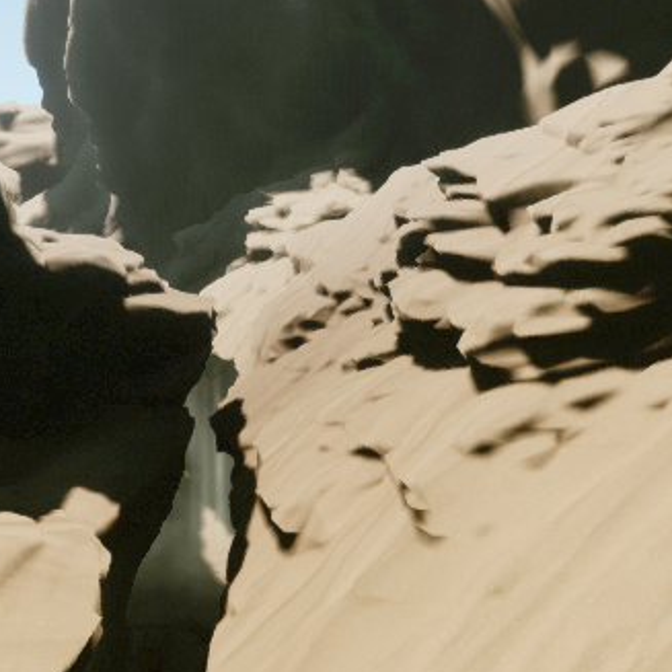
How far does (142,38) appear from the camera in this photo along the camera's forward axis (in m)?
52.8

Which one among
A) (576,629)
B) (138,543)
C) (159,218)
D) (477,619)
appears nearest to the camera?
(576,629)

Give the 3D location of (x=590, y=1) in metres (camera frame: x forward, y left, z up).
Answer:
(24.82, -9.11, 12.07)

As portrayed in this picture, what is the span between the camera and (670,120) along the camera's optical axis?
451 inches

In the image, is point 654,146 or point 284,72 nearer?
point 654,146

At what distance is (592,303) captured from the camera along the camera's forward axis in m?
9.28

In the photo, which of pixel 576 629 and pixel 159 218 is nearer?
pixel 576 629

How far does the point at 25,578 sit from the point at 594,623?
5.82 metres

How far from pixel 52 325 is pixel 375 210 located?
12121 mm

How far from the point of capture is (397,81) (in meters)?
34.2

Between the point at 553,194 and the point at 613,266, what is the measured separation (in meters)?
2.83

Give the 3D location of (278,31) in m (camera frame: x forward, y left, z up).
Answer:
(41.61, 3.75, 18.96)

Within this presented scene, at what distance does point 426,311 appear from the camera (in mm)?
11459

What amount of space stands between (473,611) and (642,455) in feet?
8.57

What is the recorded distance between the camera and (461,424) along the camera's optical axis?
28.9 feet

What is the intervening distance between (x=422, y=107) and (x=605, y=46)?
10.3 metres

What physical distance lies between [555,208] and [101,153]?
63355mm

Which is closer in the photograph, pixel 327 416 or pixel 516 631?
pixel 516 631

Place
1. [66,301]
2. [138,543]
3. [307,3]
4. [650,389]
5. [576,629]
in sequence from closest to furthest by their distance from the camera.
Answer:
[576,629] < [650,389] < [138,543] < [66,301] < [307,3]

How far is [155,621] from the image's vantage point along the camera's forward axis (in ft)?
74.0

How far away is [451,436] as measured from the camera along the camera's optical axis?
8.74 m

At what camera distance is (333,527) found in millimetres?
9496

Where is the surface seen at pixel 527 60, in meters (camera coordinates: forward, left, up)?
(24.65, -6.82, 9.93)
